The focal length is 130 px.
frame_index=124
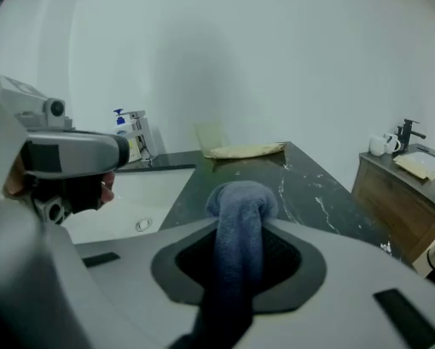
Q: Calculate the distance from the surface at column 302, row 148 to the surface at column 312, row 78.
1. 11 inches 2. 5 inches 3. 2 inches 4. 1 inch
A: 1.
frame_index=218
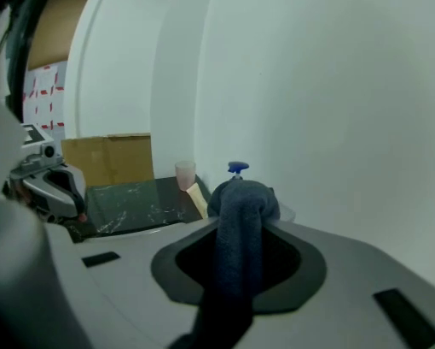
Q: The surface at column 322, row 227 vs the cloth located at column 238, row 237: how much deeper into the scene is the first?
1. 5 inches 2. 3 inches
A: 2.
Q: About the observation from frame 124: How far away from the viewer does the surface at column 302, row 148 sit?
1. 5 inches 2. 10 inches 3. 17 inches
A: 3.
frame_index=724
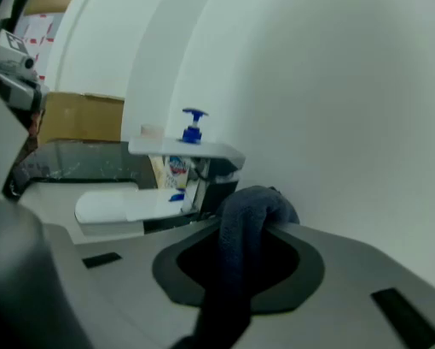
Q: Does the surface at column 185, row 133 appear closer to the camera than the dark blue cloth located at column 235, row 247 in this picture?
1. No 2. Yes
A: 1.
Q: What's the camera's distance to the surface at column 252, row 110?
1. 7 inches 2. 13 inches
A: 1.
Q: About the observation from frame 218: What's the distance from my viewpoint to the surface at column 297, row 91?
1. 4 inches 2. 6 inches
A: 2.
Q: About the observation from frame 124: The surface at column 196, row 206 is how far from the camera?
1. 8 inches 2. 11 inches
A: 1.
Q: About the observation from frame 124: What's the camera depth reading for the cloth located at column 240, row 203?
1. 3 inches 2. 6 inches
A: 1.
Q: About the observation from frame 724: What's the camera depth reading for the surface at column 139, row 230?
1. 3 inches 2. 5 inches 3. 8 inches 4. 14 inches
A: 3.
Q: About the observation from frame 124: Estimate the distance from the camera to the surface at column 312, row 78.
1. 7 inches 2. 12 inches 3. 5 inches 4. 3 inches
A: 2.
